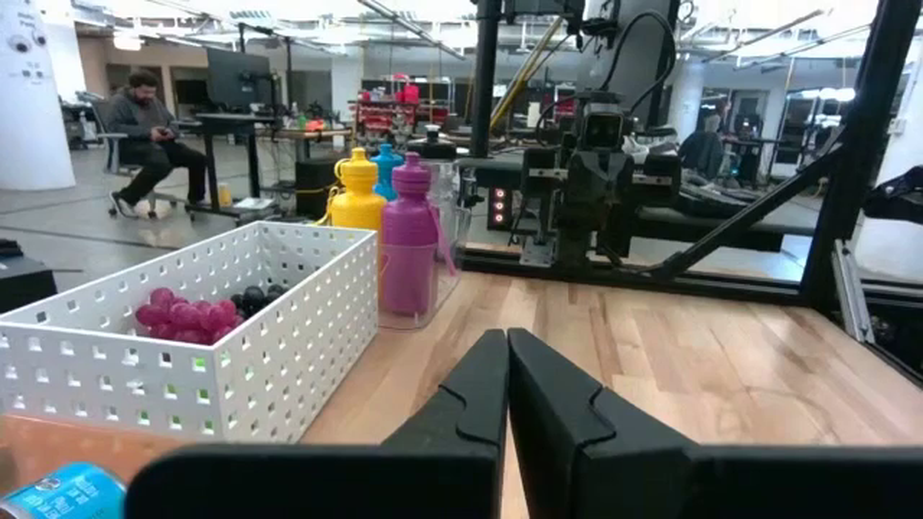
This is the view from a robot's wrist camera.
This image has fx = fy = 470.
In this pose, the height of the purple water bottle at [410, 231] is 0.173 meters.
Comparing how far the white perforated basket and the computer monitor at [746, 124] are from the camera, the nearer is the white perforated basket.
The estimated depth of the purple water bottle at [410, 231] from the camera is 0.552 meters.
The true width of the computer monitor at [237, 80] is 0.522 meters.
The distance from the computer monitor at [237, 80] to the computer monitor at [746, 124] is 4.819 meters.
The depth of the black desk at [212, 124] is 4.243 meters.
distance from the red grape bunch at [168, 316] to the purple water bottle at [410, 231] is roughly 0.267 meters
